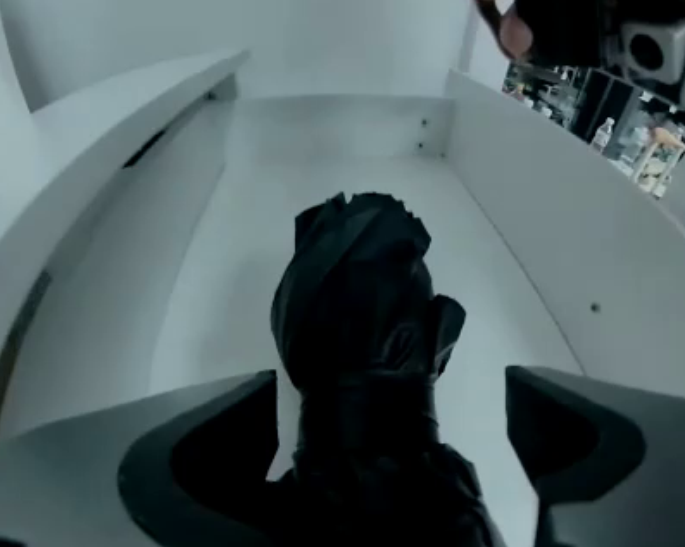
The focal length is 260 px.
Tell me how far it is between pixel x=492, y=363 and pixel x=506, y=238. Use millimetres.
125 millimeters
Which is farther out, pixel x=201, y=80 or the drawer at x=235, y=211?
the drawer at x=235, y=211
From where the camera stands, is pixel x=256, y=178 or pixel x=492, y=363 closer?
pixel x=492, y=363
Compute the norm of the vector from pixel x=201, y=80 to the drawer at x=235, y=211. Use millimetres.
128 millimeters
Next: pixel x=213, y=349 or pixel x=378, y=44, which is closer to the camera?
pixel x=213, y=349
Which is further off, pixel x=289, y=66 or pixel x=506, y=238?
pixel x=289, y=66
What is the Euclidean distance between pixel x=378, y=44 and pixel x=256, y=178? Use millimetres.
337 millimeters
